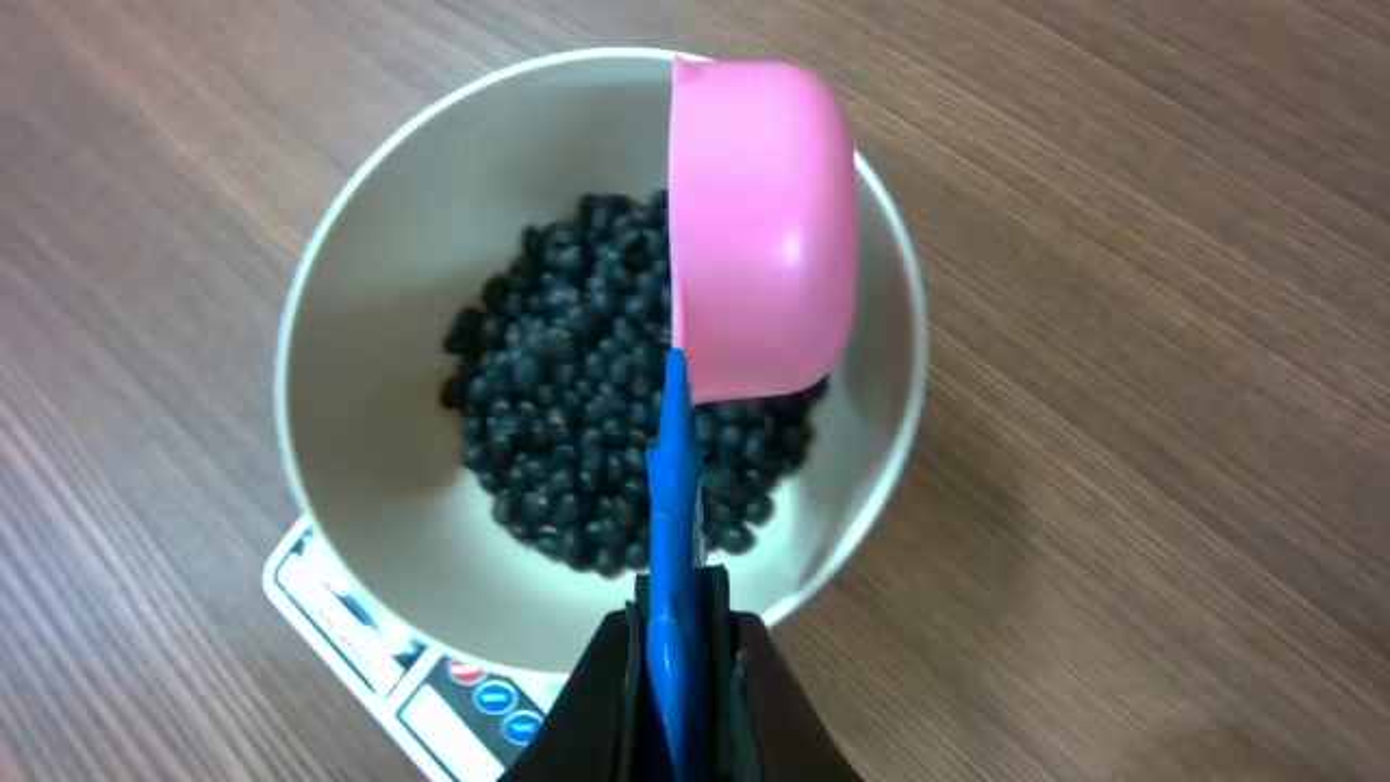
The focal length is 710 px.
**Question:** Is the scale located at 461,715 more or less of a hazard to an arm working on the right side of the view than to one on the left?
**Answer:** Less

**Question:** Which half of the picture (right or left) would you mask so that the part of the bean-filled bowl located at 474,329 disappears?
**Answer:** Left

